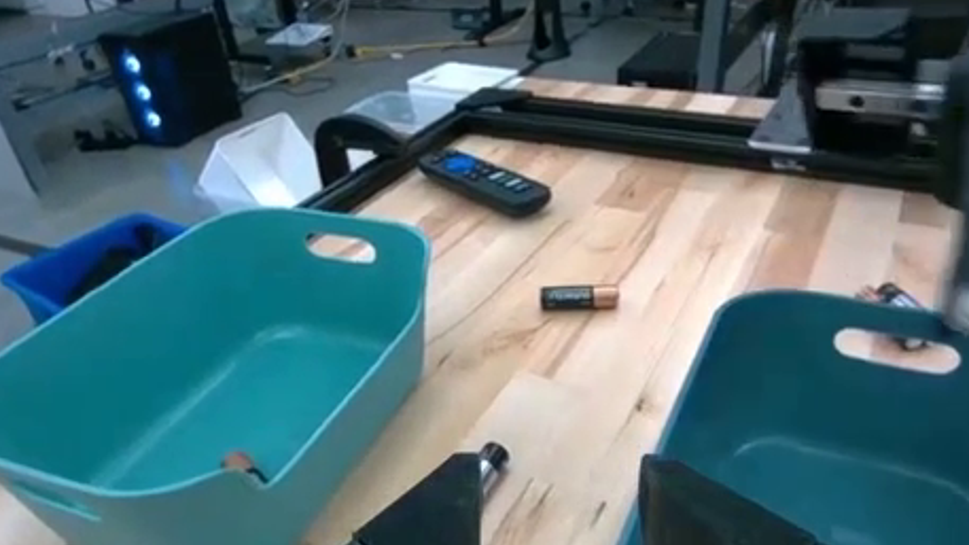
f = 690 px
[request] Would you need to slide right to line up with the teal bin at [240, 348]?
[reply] No
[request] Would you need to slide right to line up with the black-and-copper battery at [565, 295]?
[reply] Yes
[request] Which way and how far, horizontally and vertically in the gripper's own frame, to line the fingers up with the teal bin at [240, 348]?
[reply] Left by 6.6 in, down by 2.9 in
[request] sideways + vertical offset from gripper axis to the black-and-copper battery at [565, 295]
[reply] Right by 1.2 in, down by 1.9 in
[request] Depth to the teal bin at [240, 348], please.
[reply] Around 16.4 in
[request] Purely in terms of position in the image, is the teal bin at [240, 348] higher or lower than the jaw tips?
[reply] Higher
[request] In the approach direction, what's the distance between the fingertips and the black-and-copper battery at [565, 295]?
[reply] Around 13.0 in
